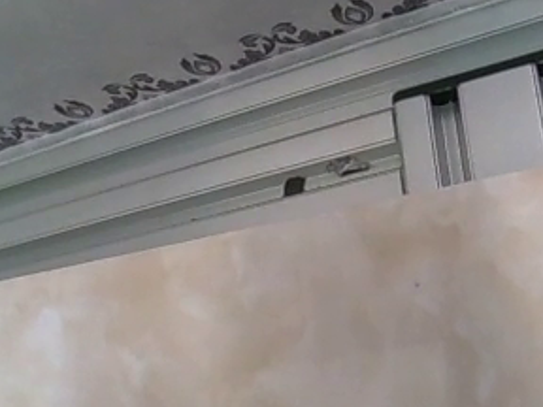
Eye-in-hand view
Estimate depth: point (204, 332).
205 mm
How far back from the lens is point (411, 315)?
177 mm
How far is point (402, 230) from where the picture was taken?
185 mm
depth from camera for point (425, 279)
178 mm
distance camera point (400, 102)
213 mm
